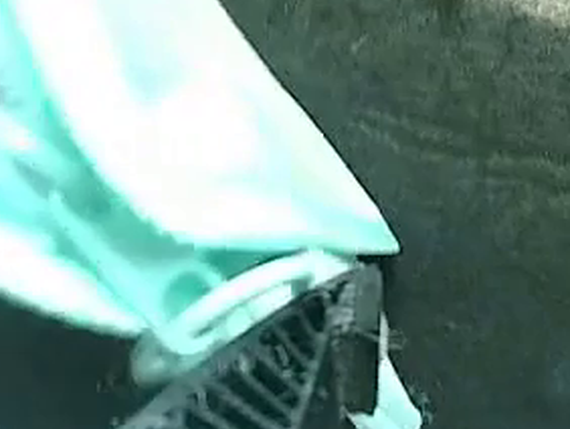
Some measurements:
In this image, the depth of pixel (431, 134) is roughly 0.288 m.
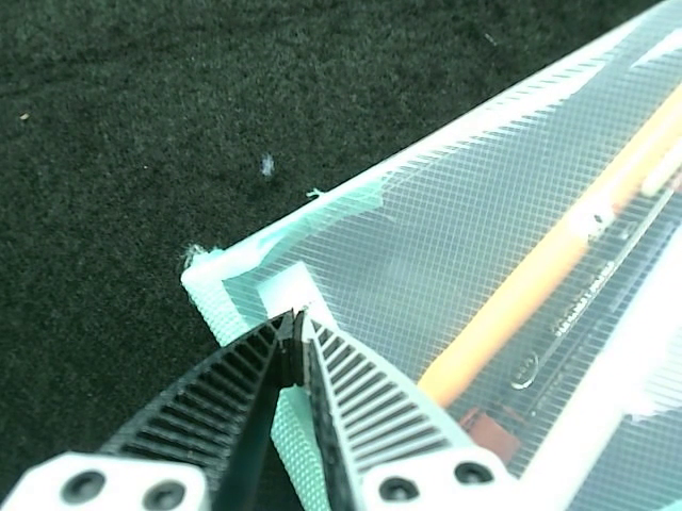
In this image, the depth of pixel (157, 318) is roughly 0.211 m.
